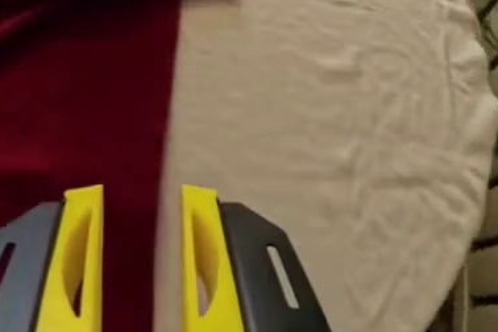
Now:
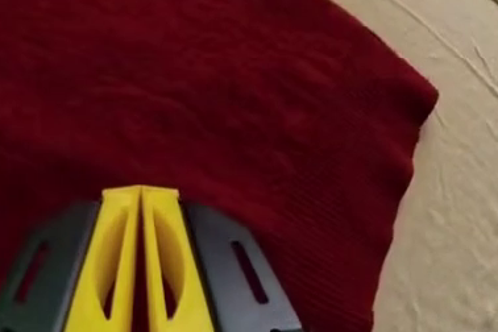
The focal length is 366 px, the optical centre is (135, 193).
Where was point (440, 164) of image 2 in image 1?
[228, 47]
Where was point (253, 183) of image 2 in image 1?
[33, 139]
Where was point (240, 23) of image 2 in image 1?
[13, 30]
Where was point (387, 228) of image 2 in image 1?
[164, 124]
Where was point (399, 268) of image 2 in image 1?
[196, 151]
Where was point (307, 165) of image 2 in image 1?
[75, 108]
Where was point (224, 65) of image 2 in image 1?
[4, 67]
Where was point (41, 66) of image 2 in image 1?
out of view
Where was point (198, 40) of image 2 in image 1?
out of view
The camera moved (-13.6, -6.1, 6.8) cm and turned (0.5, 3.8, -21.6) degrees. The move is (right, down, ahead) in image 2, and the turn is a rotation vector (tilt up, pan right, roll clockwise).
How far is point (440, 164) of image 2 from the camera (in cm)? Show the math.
Same point in image 1: (228, 47)
Lens distortion: too large to triangulate
Estimated depth ≈ 22.3 cm
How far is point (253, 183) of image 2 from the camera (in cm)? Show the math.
Same point in image 1: (33, 139)
Lens distortion: small
Without the rotation = (33, 139) rotated by (-0.5, -3.8, 21.6) degrees = (34, 102)
Shift in x = 34 - 253 = -219 px
Pixels from centre = 34 - 135 = -101 px
Depth = (focal length × move right - pixels from centre × move ahead) / shift = (366 × (-13.6) - (-101) × 6.8) / (-219) = (-4977.6 - (-686.8)) / (-219) = -4290.8 / (-219) = 19.6 cm
